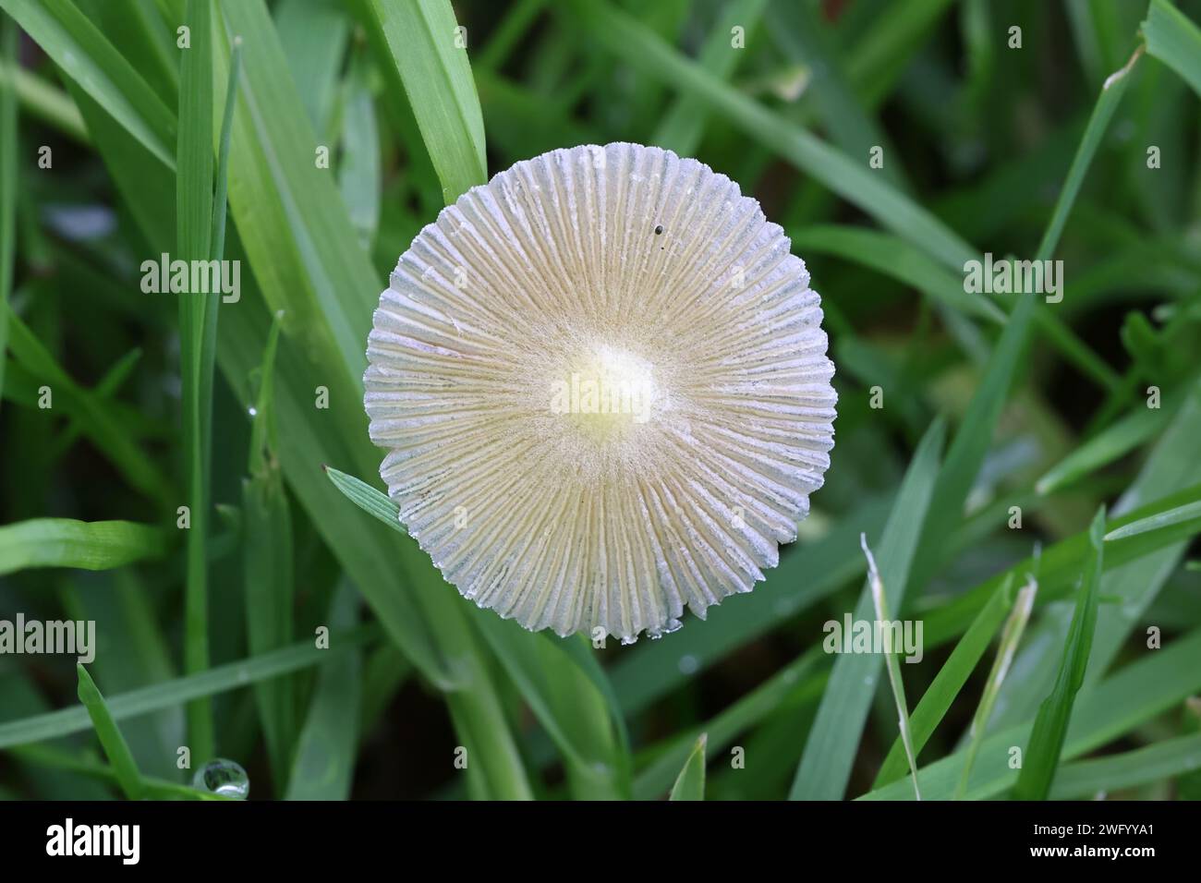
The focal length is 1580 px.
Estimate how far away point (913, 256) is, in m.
0.160
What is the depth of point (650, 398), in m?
0.115
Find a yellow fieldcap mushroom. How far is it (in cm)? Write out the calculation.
Pixel: (601, 392)
Edge pixels: (599, 637), (601, 147)
Apparent size = √((601 - 599)² + (637 - 147)²) = 490 px
Actual size ≈ 3.6 cm
Distance = focal length · actual size / apparent size = 1580 · 3.6 / 490 = 11.6 cm
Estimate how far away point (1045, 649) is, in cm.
14.7
